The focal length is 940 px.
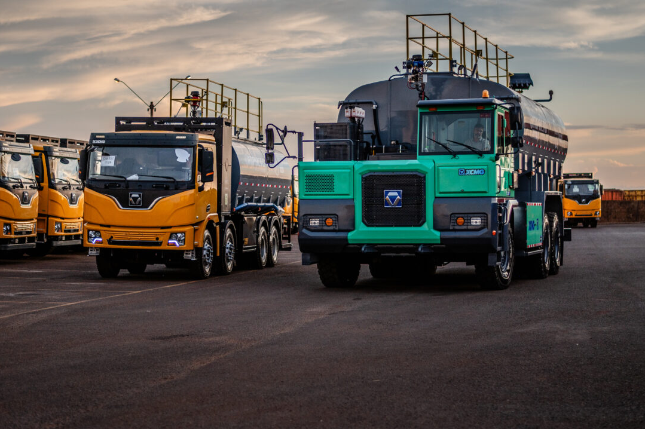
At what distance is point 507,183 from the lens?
1667 cm

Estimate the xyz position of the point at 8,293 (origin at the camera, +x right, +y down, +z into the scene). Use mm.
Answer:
(-5494, 1373, 16365)

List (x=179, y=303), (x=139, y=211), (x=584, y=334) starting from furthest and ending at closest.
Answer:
(x=139, y=211), (x=179, y=303), (x=584, y=334)

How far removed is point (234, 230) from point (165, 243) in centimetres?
295

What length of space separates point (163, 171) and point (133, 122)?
7.94 feet

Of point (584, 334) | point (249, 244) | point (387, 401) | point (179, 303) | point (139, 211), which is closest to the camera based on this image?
point (387, 401)

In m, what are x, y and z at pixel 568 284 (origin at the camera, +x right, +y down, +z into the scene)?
(4.71, 1.35, 17.99)

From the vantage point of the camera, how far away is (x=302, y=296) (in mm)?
15765

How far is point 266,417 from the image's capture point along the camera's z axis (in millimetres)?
6691

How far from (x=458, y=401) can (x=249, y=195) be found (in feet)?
52.7

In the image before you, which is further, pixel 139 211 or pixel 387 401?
pixel 139 211

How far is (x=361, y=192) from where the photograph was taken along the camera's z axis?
16.1 m

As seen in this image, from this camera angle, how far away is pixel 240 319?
12.4m

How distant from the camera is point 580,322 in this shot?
12013mm

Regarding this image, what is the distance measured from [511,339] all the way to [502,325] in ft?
4.05

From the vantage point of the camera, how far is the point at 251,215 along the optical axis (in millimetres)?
22744

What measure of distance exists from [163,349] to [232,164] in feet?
39.3

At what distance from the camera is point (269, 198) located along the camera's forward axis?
25091 mm

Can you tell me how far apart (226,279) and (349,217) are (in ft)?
14.7

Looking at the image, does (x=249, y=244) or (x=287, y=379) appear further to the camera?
(x=249, y=244)

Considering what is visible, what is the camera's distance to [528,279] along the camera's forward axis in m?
19.7

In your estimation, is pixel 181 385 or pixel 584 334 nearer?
pixel 181 385

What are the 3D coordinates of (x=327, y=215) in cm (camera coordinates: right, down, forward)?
(9, 3, 1633)
